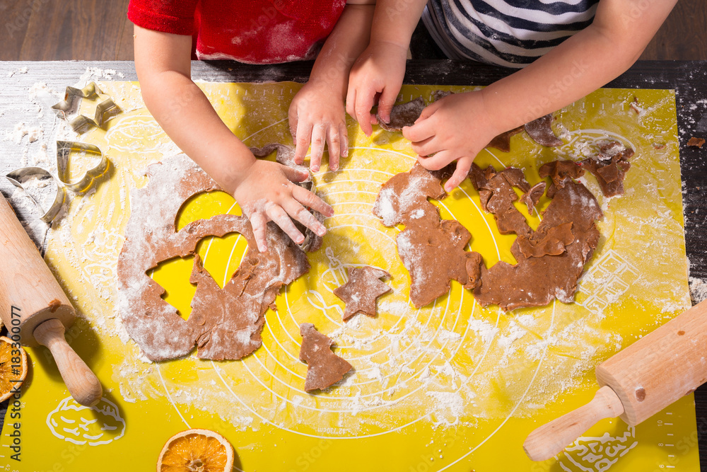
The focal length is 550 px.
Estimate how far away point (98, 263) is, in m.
0.571
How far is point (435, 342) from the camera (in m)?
0.548
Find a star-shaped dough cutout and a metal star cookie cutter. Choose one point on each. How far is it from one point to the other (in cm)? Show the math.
Star-shaped dough cutout: at (362, 290), depth ~ 55.4 cm
Metal star cookie cutter: at (75, 105), depth ~ 60.8 cm
Offset across the image ~ 37.7 cm
Depth offset = 60.8 - 55.4 = 5.4 cm
Distance = sqrt(offset across the image**2 + depth offset**2) = sqrt(37.7**2 + 5.4**2) = 38.1 cm
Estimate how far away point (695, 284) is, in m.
0.550
